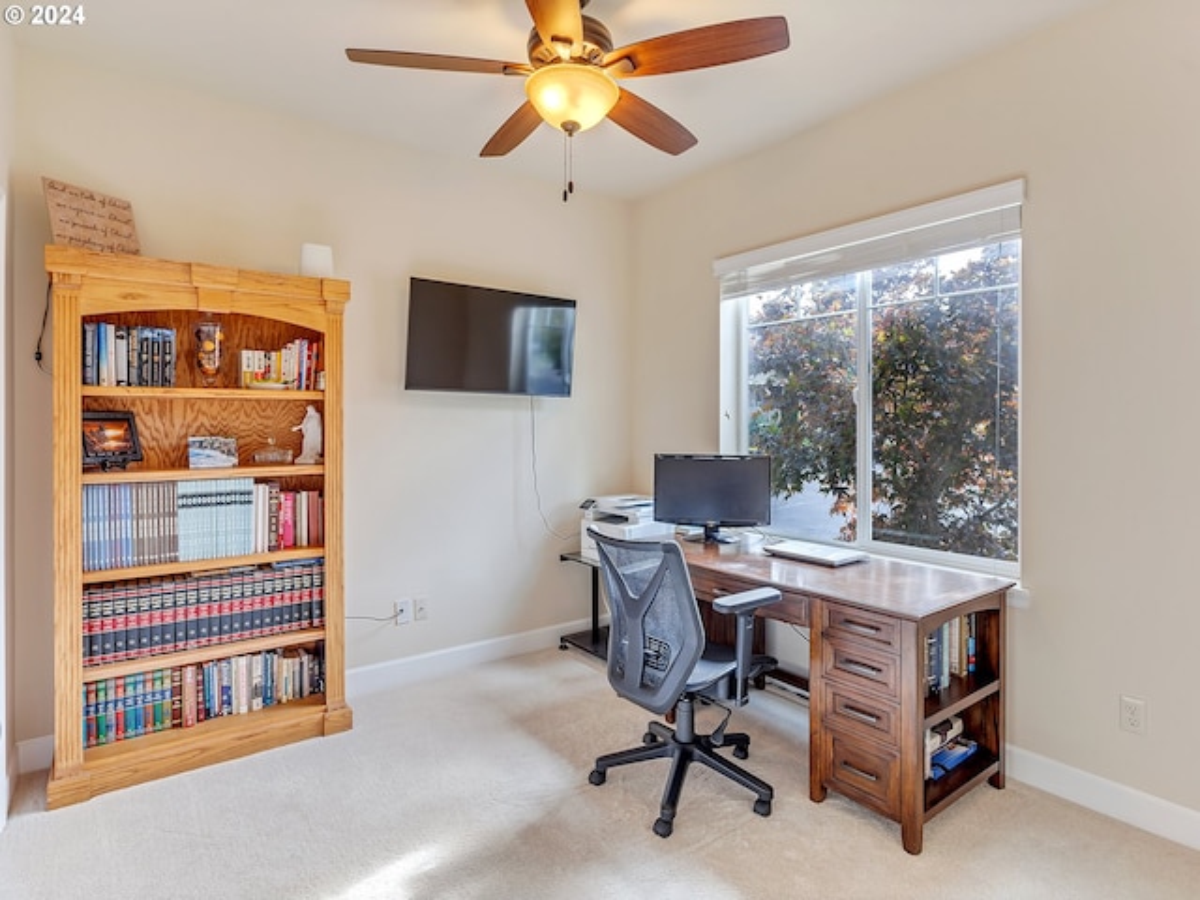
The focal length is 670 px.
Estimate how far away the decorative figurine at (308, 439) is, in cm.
290.0
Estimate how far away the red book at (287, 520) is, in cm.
281.4
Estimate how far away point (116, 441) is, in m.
2.475
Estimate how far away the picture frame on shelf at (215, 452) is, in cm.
264.8
